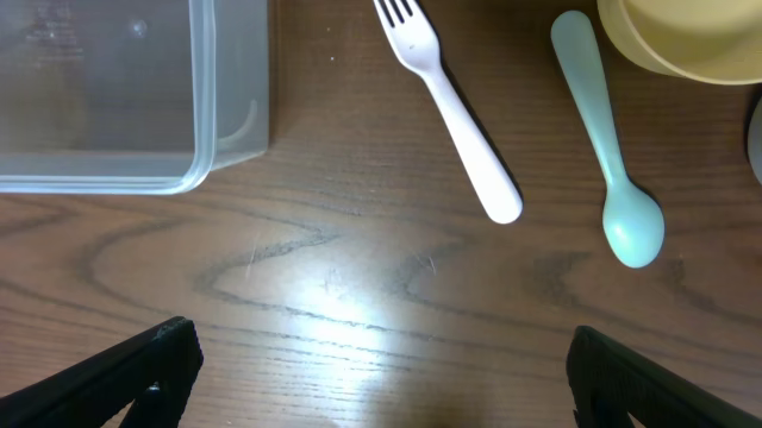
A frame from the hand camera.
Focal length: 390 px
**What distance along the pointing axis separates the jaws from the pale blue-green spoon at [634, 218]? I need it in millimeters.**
~137 mm

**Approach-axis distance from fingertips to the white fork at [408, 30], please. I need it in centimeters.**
~18 cm

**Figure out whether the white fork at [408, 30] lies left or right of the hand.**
right

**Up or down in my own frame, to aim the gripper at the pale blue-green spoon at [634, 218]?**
down

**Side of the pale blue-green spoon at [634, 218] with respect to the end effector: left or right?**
right

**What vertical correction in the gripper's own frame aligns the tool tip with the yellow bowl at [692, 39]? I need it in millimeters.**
70 mm up

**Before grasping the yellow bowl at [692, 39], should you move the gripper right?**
yes

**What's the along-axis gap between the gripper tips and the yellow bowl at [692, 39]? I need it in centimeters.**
~16 cm

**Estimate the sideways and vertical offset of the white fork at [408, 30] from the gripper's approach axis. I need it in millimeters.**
17 mm right, then 75 mm up

